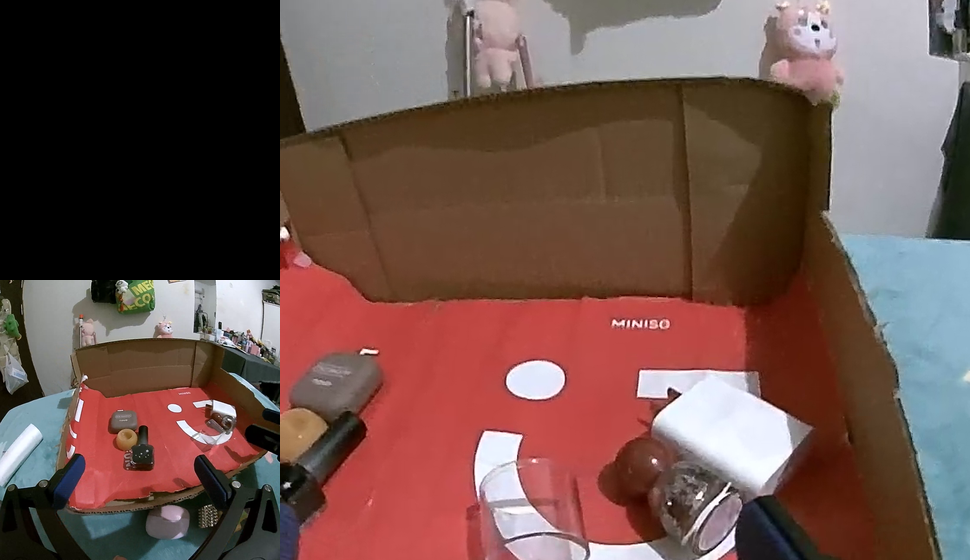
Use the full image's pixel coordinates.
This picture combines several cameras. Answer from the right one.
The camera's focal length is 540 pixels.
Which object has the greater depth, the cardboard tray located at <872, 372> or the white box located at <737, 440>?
the white box
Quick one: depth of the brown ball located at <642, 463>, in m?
0.205 m
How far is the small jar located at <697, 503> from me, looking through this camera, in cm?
18.3 cm
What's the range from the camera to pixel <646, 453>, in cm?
20.7 cm
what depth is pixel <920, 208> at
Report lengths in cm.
129.7 cm
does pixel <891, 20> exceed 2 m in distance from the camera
no
